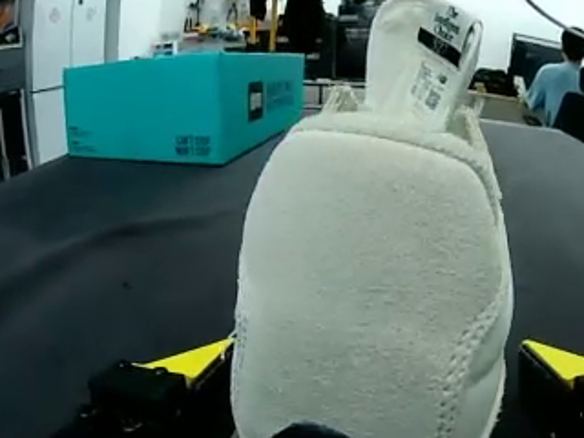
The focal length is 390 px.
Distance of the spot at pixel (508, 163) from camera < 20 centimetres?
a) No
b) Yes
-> a)
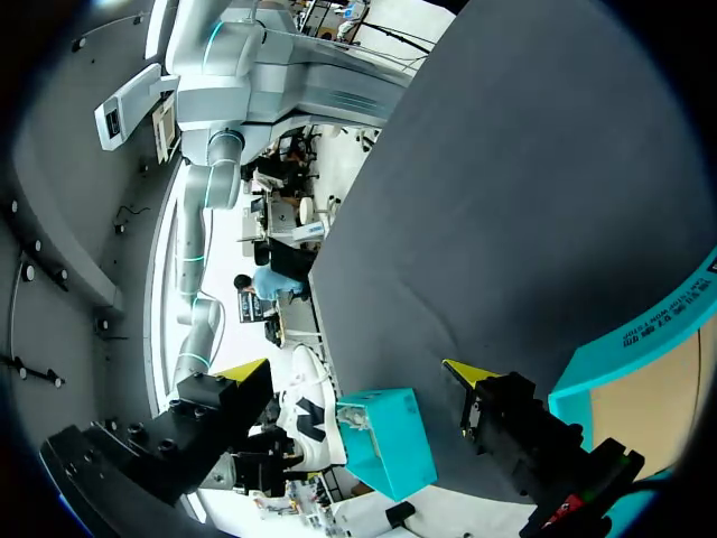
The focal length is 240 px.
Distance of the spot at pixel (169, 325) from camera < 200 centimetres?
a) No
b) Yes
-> a)
